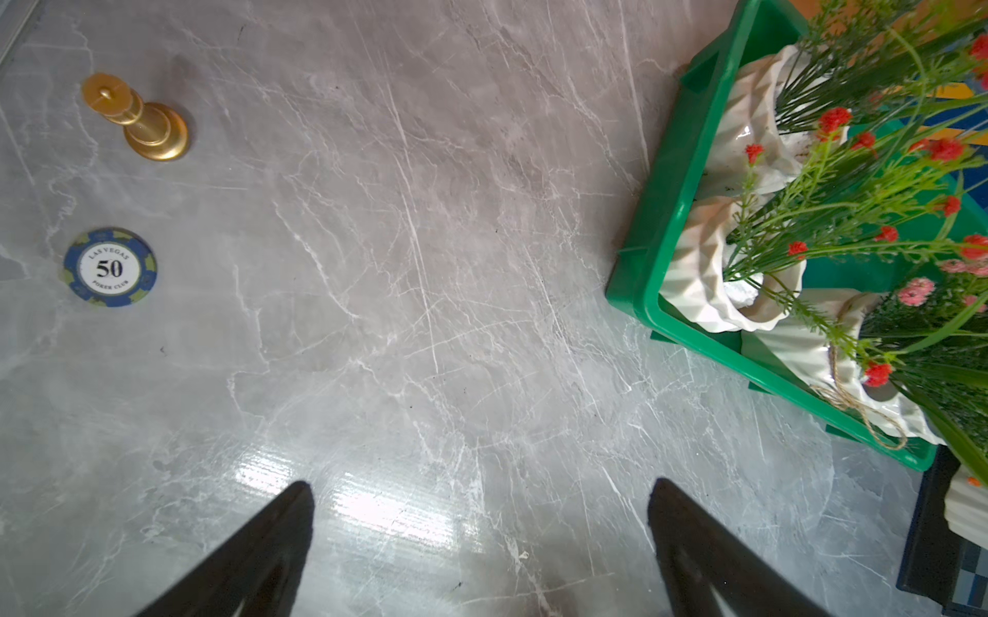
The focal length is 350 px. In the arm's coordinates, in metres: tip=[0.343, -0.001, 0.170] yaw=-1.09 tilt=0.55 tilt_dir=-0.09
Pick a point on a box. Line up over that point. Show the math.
Box: pixel (649, 298)
Going straight down, the gripper lands at: (415, 377)
Error right in the image ≈ 0.143 m
Error up in the image ≈ 0.052 m
Image right, in the arm's axes = (cos(yaw), sin(yaw)) = (cos(-1.09), sin(-1.09)) = (0.462, -0.887)
Image up, in the arm's axes = (-sin(yaw), cos(yaw)) = (0.887, 0.462)
Move = error right × image right + error up × image up = 0.143 × (0.462, -0.887) + 0.052 × (0.887, 0.462) = (0.112, -0.103) m
New position = tip + move = (0.343, -0.001) + (0.112, -0.103) = (0.455, -0.104) m
Length of the move = √(0.112² + (-0.103)²) = 0.152 m
Lined up before moving (within 0.02 m)? 0.152 ≥ 0.02, so no
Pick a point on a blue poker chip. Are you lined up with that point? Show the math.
Blue poker chip: pixel (111, 267)
Going straight down, the gripper lands at: (415, 377)
Error right in the image ≈ -0.167 m
Error up in the image ≈ 0.070 m
Image right, in the arm's axes = (cos(yaw), sin(yaw)) = (cos(-1.09), sin(-1.09)) = (0.462, -0.887)
Image up, in the arm's axes = (-sin(yaw), cos(yaw)) = (0.887, 0.462)
Move = error right × image right + error up × image up = -0.167 × (0.462, -0.887) + 0.070 × (0.887, 0.462) = (-0.015, 0.180) m
New position = tip + move = (0.343, -0.001) + (-0.015, 0.180) = (0.328, 0.179) m
Length of the move = √((-0.015)² + 0.180²) = 0.181 m
Lined up (within 0.02 m)? 0.181 ≥ 0.02, so no
